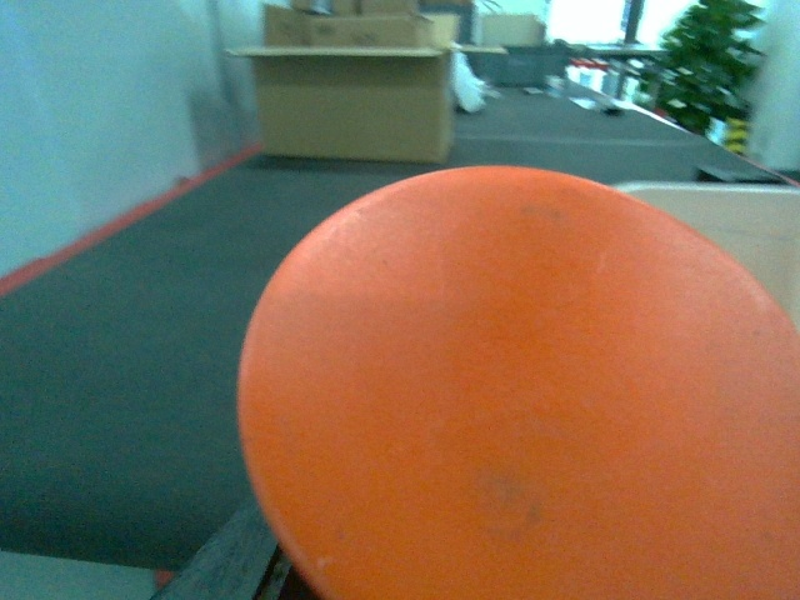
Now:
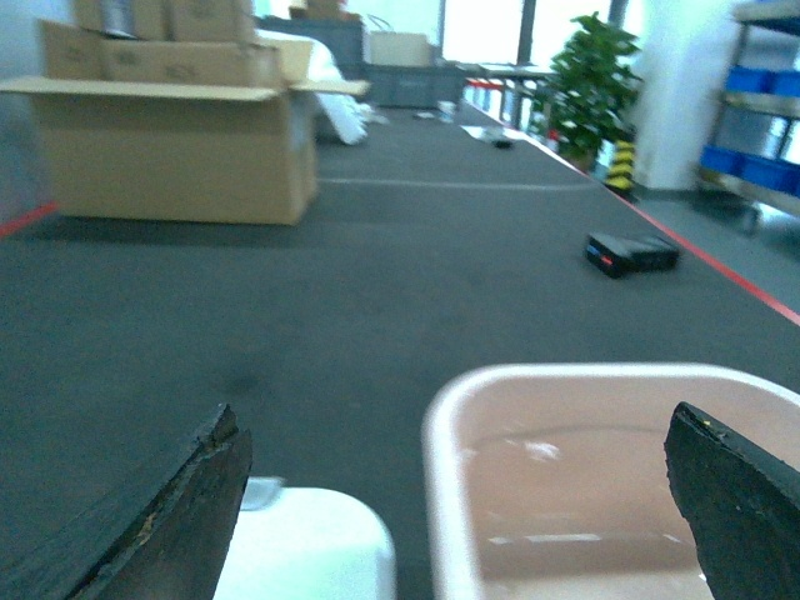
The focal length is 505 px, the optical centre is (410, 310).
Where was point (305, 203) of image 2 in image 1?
[448, 147]
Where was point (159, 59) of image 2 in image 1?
[349, 29]
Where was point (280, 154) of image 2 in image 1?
[436, 103]
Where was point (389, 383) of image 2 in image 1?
hidden
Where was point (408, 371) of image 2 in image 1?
hidden
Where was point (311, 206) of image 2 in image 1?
[451, 153]
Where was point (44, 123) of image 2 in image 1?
[262, 81]
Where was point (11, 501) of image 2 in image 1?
hidden
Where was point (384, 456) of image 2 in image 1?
hidden
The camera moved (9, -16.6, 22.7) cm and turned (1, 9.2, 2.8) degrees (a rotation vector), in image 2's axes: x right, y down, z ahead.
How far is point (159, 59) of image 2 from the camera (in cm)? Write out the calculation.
Same point in image 1: (349, 29)
Lens distortion: small
Without the rotation = (349, 29) rotated by (-1, -9.2, -2.8) degrees = (251, 36)
Parallax in x = 251 - 159 = 92 px
Pixels from centre = 251 - 410 = -159 px
Depth = (focal length × move right - pixels from centre × move ahead) / parallax = (505 × 9 - (-159) × 22.7) / 92 = (4545 - (-3609.3)) / 92 = 8154.3 / 92 = 88.6 cm
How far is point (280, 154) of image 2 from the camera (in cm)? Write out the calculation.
Same point in image 1: (436, 103)
Lens distortion: small
Without the rotation = (436, 103) rotated by (-1, -9.2, -2.8) degrees = (345, 113)
Parallax in x = 345 - 280 = 65 px
Pixels from centre = 345 - 410 = -65 px
Depth = (focal length × move right - pixels from centre × move ahead) / parallax = (505 × 9 - (-65) × 22.7) / 65 = (4545 - (-1475.5)) / 65 = 6020.5 / 65 = 92.6 cm
